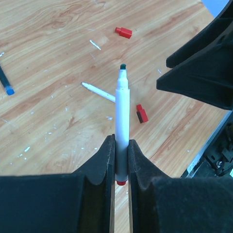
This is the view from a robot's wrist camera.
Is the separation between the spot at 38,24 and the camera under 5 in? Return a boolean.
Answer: False
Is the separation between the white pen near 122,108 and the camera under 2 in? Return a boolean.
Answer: False
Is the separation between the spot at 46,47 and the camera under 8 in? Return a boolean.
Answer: False
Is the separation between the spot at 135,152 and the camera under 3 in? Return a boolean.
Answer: False
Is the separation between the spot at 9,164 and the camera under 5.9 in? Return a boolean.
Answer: False
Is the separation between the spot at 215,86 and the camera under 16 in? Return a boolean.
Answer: True
